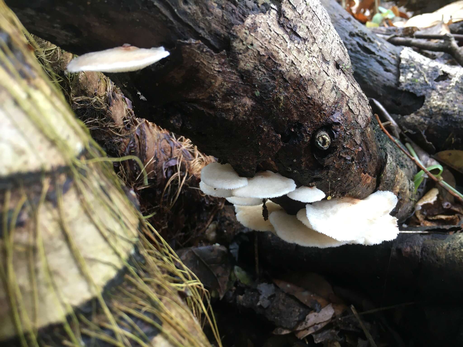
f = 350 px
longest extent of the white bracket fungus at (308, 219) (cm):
12.7
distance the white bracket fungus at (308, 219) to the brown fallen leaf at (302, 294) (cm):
10.7
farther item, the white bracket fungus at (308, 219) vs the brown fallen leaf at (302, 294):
brown fallen leaf
